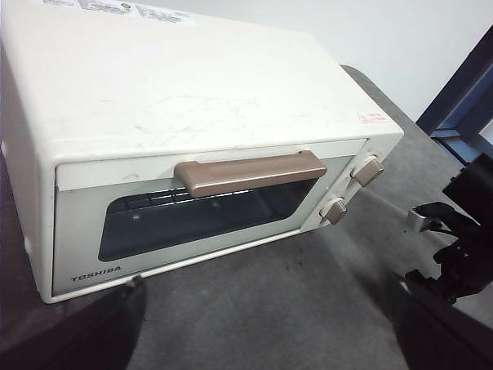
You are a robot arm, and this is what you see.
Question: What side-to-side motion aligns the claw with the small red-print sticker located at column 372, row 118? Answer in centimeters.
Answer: 11.2 cm to the right.

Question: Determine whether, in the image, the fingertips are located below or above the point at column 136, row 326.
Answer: Above.

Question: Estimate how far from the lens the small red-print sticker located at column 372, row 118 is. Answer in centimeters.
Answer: 39.9 cm.

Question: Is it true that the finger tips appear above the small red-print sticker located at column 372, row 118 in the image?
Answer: No.

